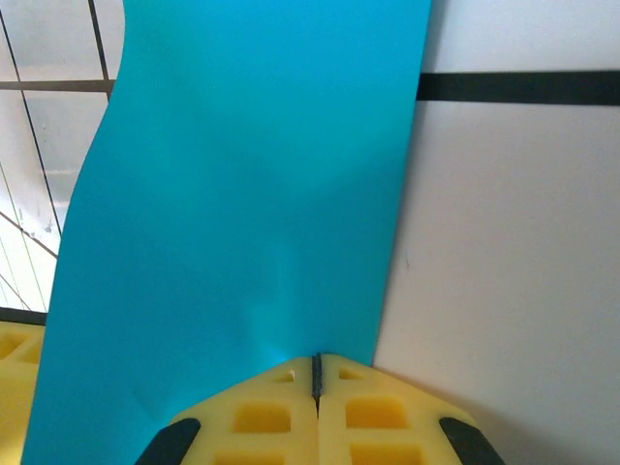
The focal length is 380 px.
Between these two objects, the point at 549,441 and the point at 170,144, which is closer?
the point at 549,441

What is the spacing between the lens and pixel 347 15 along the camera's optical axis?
0.06 meters

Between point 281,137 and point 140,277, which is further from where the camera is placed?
point 140,277

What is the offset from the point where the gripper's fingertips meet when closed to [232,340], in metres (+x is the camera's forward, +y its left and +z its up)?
(0.014, 0.024, 0.005)

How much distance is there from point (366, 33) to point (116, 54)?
0.09 meters

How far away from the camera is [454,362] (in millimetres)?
70

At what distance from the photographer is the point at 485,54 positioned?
0.171 feet

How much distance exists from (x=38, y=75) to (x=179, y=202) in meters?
0.12

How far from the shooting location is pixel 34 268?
296mm

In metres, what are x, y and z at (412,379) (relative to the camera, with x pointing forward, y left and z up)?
(0.078, -0.021, -0.029)

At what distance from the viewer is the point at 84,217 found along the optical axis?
0.11 meters

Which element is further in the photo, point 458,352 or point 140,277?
point 140,277

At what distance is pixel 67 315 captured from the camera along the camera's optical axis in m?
0.11

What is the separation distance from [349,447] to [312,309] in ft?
0.12

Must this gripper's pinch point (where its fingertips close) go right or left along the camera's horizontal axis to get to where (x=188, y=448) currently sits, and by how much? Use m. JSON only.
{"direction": "left", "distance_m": 0.020}

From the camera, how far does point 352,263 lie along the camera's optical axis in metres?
0.08

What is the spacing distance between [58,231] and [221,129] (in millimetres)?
180

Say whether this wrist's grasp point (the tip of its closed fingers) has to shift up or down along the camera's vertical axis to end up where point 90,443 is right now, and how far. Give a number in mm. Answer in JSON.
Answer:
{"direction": "down", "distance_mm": 18}

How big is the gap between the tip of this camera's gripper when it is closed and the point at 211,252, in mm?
43

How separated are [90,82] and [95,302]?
80 millimetres

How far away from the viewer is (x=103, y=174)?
0.11 m

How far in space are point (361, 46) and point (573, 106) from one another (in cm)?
3.2

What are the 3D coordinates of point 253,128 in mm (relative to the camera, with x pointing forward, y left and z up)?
(82, 12, 23)

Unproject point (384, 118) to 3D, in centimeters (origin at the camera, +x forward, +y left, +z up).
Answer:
(6.3, -1.2, 1.9)

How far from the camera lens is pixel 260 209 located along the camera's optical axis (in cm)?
8.9
